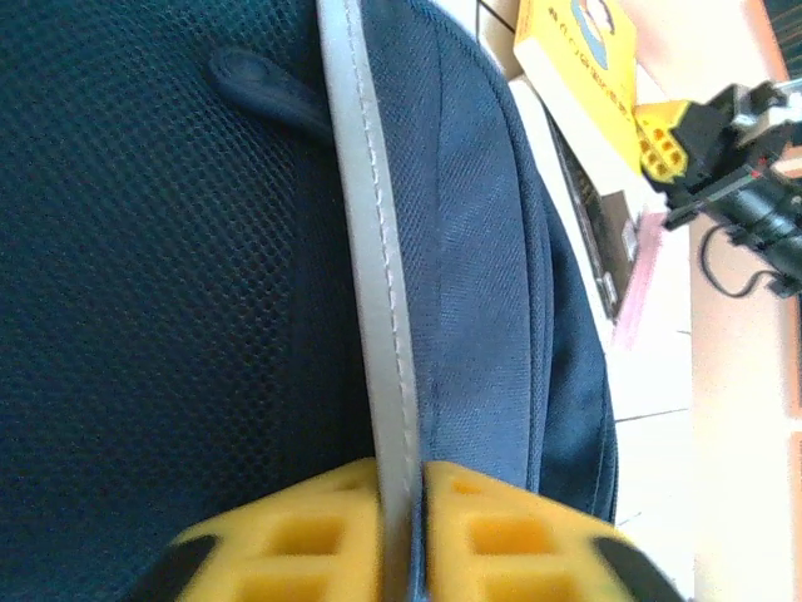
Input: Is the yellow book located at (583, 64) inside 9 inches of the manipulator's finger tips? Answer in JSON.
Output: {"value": false}
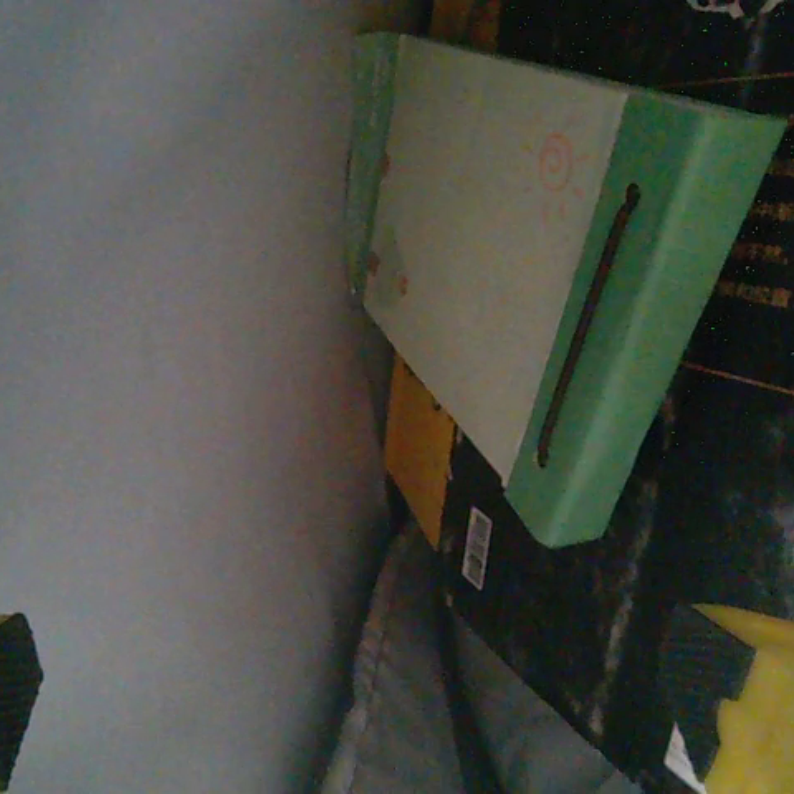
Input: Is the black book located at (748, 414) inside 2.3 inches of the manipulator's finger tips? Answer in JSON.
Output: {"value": false}
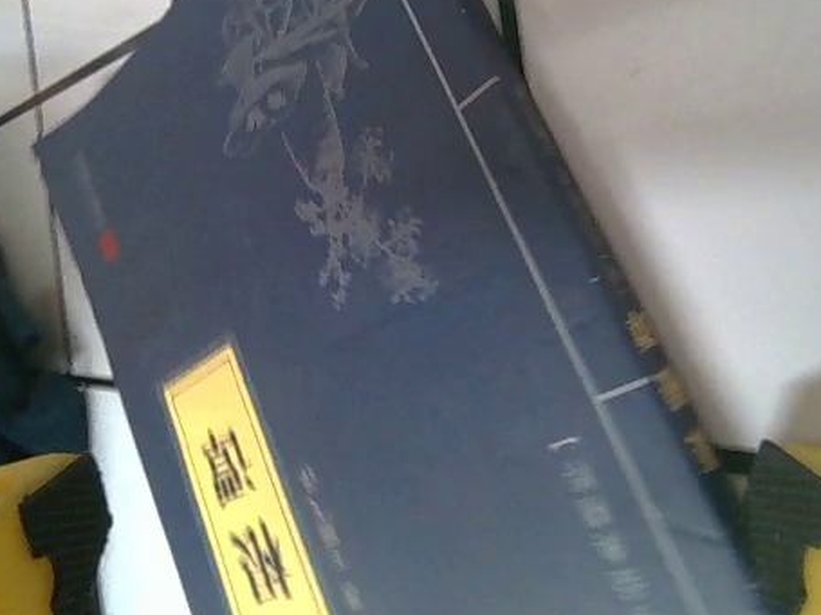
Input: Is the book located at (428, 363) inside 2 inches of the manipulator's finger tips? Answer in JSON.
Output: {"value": true}
